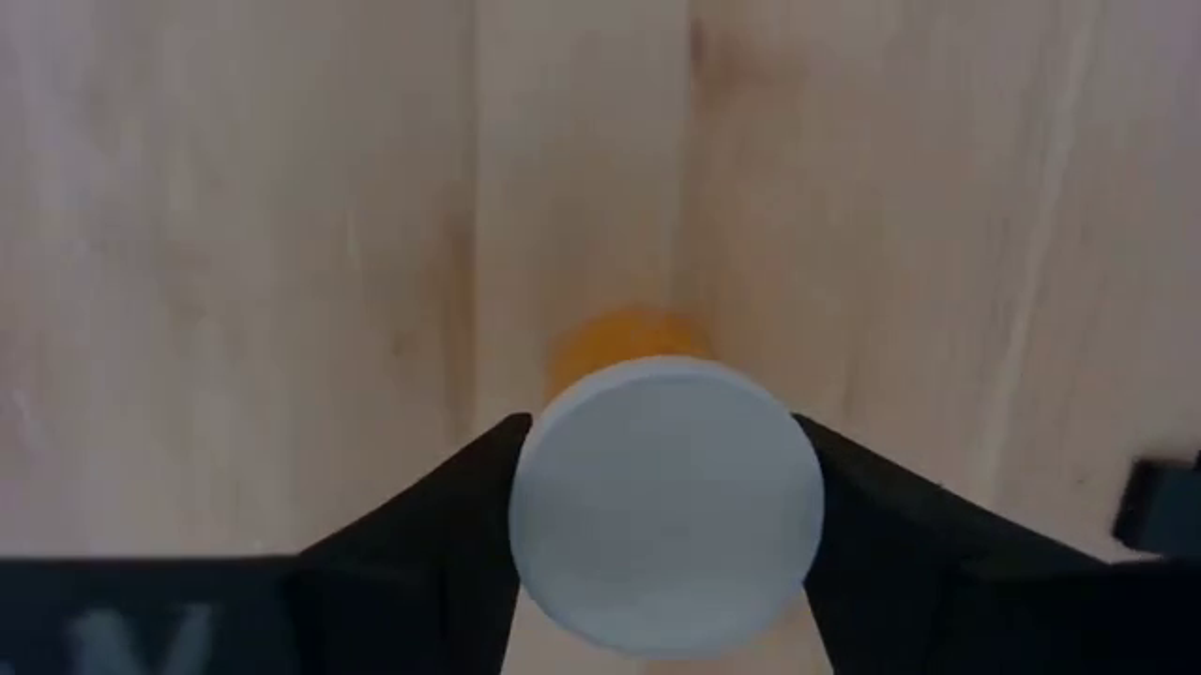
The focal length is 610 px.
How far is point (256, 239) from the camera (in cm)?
13.6
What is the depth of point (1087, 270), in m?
0.152
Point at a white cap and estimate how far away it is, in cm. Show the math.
Pixel: (665, 507)
Edges: (517, 477), (819, 537)
Span in pixels = √((819 − 517)² + (537 − 477)²) = 308 px
True span ≈ 4.2 cm
Distance from the camera = focal length × true span / span in pixels = 610 × 4.2 / 308 = 8.3 cm
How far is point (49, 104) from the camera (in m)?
0.127
